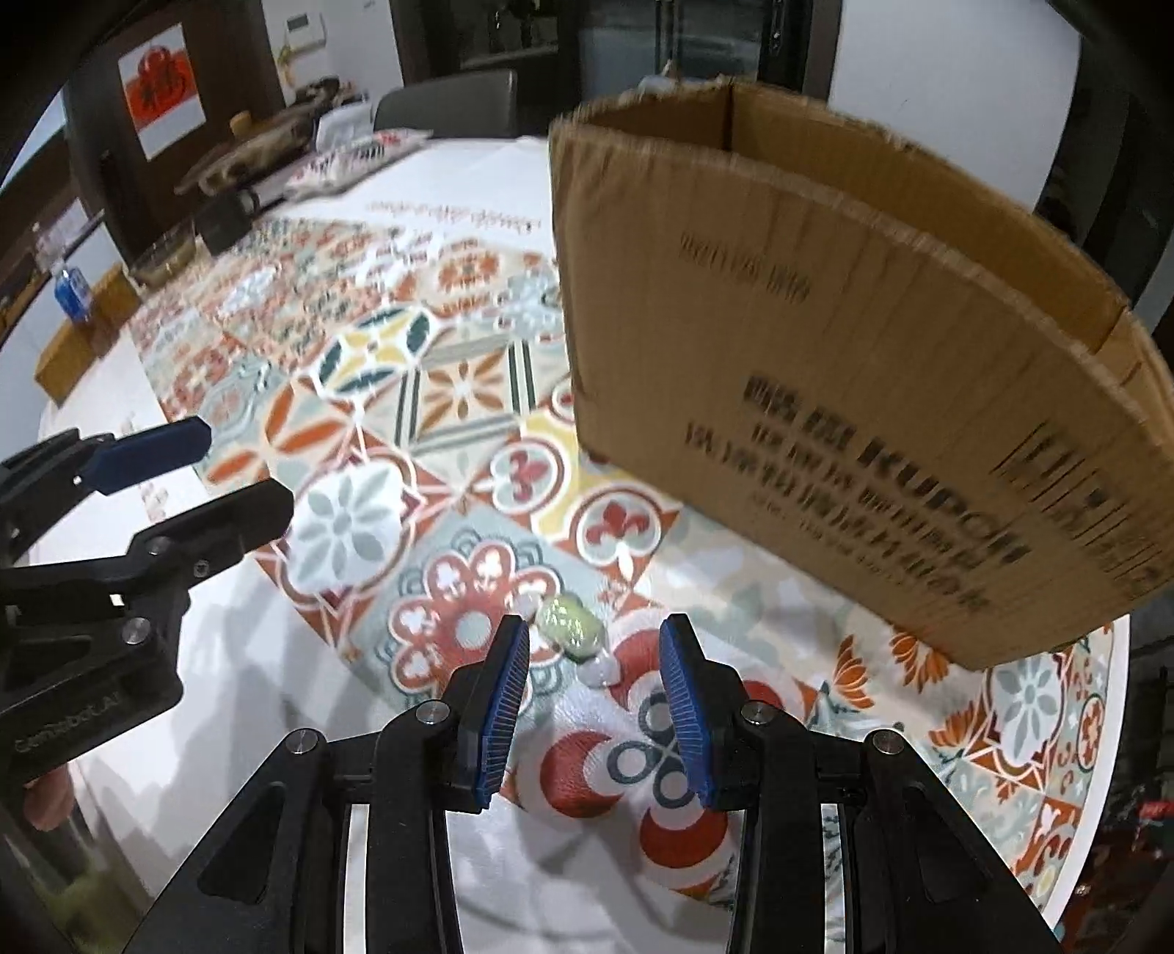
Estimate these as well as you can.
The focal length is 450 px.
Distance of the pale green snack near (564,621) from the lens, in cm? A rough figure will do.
Its depth is about 17cm.
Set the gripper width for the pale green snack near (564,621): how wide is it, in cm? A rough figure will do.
My estimate is 2cm.
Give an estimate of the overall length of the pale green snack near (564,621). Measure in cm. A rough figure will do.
Looks like 3cm.
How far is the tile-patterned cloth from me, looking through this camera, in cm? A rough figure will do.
The depth is 25cm.
